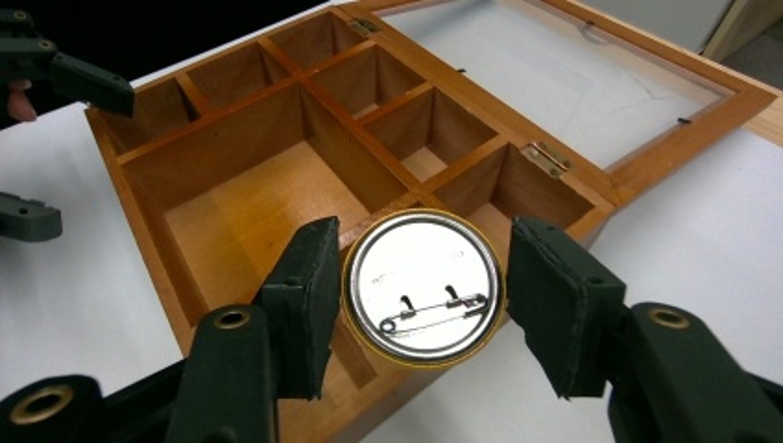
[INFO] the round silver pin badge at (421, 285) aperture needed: 3.6 cm
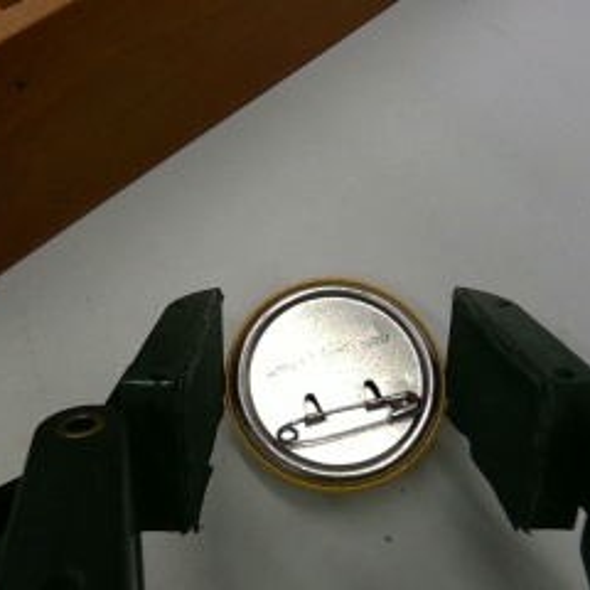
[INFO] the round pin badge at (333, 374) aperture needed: 3.6 cm
